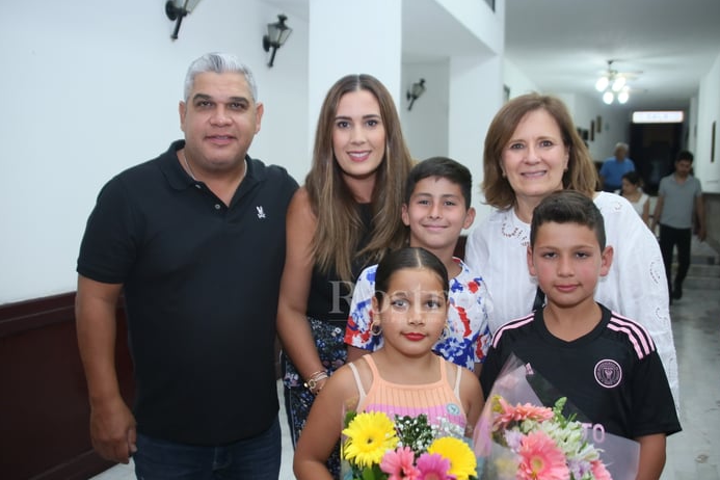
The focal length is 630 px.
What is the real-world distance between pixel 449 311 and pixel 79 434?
8.54ft

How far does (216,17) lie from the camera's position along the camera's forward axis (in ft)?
14.6

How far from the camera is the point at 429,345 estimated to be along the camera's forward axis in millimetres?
1363

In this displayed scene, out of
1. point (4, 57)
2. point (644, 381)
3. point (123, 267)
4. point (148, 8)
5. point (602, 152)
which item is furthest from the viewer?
point (602, 152)

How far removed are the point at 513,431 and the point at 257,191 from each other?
103cm

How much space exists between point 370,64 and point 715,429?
314 cm

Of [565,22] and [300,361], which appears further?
[565,22]

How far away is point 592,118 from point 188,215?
58.9 ft

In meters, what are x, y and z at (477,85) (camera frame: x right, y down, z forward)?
(1.20, -1.58, 6.47)

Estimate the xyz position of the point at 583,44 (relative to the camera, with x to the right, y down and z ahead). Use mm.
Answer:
(3699, -3240, 10476)

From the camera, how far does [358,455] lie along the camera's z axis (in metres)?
0.99

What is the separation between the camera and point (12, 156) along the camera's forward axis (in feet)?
9.80

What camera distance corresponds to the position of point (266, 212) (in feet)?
5.77

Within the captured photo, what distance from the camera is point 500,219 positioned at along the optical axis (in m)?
1.77

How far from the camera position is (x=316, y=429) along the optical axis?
1340 mm

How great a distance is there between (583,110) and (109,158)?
49.5 ft

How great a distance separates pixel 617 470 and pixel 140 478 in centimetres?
122

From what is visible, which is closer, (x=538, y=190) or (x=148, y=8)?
(x=538, y=190)

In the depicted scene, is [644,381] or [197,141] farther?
[197,141]

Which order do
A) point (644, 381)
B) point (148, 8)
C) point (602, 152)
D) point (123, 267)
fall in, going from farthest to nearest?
point (602, 152), point (148, 8), point (123, 267), point (644, 381)

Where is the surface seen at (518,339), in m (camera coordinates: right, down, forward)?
(0.36, 0.22, 1.41)

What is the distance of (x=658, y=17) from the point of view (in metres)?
8.86

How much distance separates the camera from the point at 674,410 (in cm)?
131
